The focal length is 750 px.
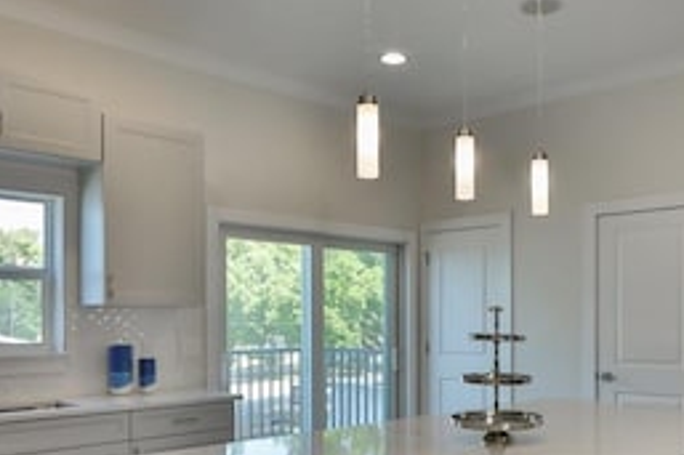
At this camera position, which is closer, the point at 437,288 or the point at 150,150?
the point at 150,150

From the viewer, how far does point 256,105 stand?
5.09 m

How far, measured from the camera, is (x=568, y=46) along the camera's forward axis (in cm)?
441

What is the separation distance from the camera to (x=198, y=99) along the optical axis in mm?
4803

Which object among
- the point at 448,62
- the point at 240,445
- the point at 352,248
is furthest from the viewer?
the point at 352,248

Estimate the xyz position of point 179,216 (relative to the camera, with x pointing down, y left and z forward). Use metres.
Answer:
(-0.04, 0.89, 4.34)

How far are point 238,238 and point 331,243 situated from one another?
0.79 m

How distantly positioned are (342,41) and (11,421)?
104 inches

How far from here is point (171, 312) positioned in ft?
15.0

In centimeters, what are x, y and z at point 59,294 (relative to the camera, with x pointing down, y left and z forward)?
(37, 147, 413)

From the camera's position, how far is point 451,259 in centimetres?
572

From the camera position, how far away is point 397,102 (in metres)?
5.63

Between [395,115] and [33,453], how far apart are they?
3.53 metres

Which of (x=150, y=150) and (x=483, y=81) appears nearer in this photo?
(x=150, y=150)

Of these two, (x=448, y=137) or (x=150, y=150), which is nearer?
(x=150, y=150)

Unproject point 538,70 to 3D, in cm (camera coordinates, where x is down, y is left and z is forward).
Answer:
(-101, -130, 486)

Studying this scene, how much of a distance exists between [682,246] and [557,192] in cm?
99

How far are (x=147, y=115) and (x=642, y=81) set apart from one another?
3052 mm

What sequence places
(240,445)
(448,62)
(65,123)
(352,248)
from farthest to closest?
(352,248), (448,62), (65,123), (240,445)

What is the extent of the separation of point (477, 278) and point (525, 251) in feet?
1.46

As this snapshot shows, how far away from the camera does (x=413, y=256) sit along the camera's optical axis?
592cm

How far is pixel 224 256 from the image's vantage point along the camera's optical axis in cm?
485

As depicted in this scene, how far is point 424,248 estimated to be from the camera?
19.4 feet
